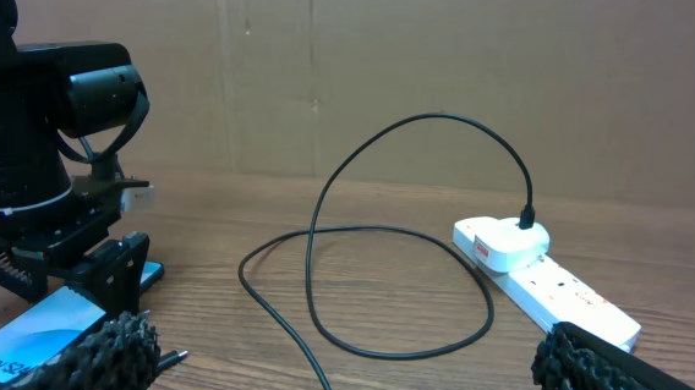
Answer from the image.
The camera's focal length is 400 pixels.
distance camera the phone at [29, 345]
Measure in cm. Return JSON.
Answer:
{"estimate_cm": 32.4}
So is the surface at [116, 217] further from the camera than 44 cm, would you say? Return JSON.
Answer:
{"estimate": false}
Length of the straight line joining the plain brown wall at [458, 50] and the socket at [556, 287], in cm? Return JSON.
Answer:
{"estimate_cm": 34.0}
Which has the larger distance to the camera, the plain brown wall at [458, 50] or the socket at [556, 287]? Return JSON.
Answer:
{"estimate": "plain brown wall"}
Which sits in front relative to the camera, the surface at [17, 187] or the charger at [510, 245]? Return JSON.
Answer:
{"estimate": "surface at [17, 187]"}
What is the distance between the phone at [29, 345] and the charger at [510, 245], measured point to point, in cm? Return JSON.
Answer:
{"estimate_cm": 42.1}
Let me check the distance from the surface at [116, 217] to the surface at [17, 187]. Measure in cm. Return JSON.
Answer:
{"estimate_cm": 6.9}
